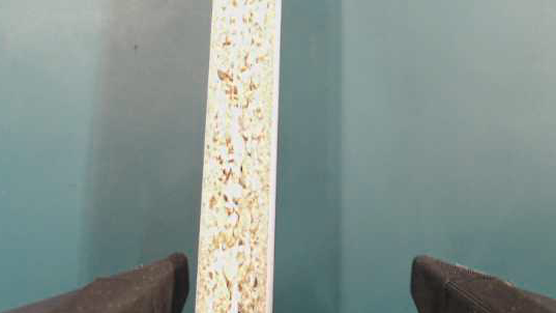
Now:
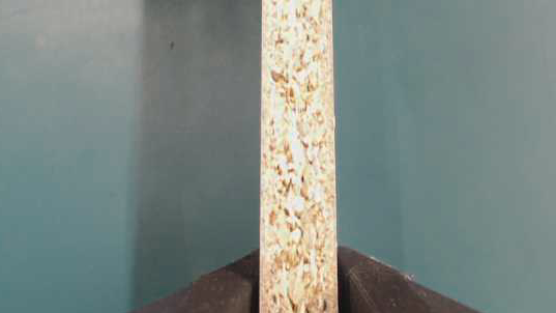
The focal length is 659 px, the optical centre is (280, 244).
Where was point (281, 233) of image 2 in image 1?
[219, 217]
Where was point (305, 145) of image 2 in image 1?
[245, 138]
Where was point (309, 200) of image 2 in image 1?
[246, 188]
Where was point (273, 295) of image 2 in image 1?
[210, 272]
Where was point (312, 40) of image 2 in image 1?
[256, 44]
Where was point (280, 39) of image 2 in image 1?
[227, 42]
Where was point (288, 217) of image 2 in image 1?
[226, 202]
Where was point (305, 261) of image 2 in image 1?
[240, 243]
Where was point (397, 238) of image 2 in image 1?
[337, 233]
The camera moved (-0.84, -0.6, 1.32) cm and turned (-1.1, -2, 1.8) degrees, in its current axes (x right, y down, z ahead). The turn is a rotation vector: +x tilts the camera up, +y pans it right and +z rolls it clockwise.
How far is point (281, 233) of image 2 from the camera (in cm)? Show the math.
Match in image 1: (219, 217)
Lens distortion: small
Corrected for the turn = (219, 217) rotated by (1.1, 2, -1.8) degrees = (241, 206)
Parallax in x = 241 - 281 = -40 px
Pixels from centre = 241 - 280 = -39 px
Depth = (focal length × move right - pixels from centre × move ahead) / parallax = (659 × (-0.84) - (-39) × 1.32) / (-40) = (-553.56 - (-51.48)) / (-40) = -502.08 / (-40) = 12.6 cm
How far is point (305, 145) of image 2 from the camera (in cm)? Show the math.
Match in image 1: (245, 138)
Lens distortion: small
Corrected for the turn = (245, 138) rotated by (1.1, 2, -1.8) degrees = (264, 126)
Parallax in x = 264 - 305 = -41 px
Pixels from centre = 264 - 280 = -16 px
Depth = (focal length × move right - pixels from centre × move ahead) / parallax = (659 × (-0.84) - (-16) × 1.32) / (-41) = (-553.56 - (-21.12)) / (-41) = -532.44 / (-41) = 13.0 cm
